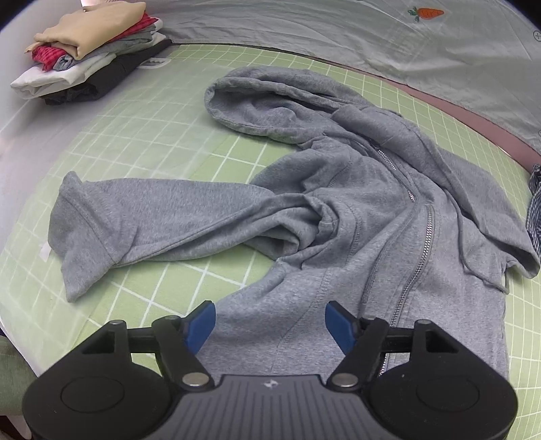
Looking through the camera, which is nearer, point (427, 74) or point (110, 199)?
point (110, 199)

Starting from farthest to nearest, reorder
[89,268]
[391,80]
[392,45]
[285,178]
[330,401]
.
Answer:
[391,80]
[392,45]
[285,178]
[89,268]
[330,401]

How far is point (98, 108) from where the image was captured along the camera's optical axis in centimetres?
34.5

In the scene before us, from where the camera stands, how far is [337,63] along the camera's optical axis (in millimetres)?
432

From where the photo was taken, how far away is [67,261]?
0.671 feet

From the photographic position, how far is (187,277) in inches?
9.09

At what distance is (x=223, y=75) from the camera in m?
0.383

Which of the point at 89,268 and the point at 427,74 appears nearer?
the point at 89,268

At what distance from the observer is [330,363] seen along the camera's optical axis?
0.192m

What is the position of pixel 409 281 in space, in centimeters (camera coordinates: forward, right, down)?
(21.4, 13.4, 3.4)

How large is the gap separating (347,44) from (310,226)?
0.470m

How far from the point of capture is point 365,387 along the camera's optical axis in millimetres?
58

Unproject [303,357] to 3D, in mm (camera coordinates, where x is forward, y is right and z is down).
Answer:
(191, 28, 91)

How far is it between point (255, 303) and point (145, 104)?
38.0 centimetres

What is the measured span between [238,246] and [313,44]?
0.493 m

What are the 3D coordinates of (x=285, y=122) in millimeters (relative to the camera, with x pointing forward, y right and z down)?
(310, 20, -166)

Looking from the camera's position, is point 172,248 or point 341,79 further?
point 341,79

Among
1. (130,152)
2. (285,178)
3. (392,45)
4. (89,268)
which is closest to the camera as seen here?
(89,268)

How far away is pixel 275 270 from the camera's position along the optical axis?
22.1 centimetres

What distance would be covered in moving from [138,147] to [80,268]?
0.188 metres

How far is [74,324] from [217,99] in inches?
13.14

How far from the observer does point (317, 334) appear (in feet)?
0.656

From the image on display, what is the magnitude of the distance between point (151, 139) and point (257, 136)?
0.152 meters
